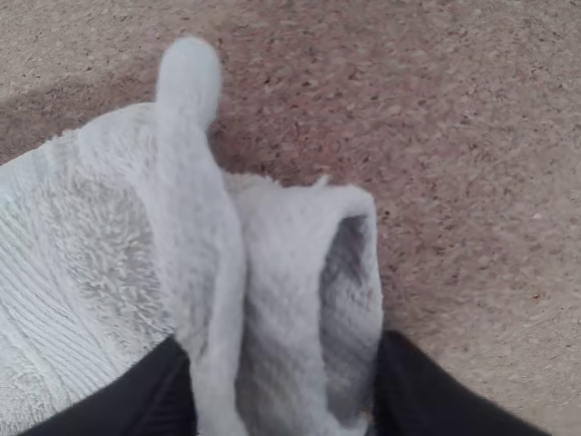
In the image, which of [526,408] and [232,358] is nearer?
[232,358]

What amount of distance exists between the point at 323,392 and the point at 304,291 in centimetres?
2.0

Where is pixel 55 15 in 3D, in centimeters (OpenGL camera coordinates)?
(-5.6, 5.0, -9.3)

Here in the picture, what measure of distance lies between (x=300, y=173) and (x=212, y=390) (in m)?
0.044

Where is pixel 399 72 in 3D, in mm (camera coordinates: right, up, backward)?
(20, 30, -90)

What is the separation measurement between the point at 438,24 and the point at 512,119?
24mm

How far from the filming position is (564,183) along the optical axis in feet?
0.297

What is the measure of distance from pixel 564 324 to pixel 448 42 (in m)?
0.068

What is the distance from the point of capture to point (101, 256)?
0.096 metres

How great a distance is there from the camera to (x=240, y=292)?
8.3 cm

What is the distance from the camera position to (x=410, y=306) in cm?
10.1

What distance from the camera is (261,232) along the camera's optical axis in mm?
83

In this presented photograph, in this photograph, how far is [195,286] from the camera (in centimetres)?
8.3

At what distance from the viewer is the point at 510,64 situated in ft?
0.283

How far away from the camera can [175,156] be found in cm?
8.3

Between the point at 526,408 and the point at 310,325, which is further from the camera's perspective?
the point at 526,408

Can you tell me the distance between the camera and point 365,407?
0.093 m

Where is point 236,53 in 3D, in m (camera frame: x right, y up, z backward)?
(-0.012, 0.034, -0.092)

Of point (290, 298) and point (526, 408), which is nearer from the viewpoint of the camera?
point (290, 298)

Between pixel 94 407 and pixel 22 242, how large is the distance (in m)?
0.059
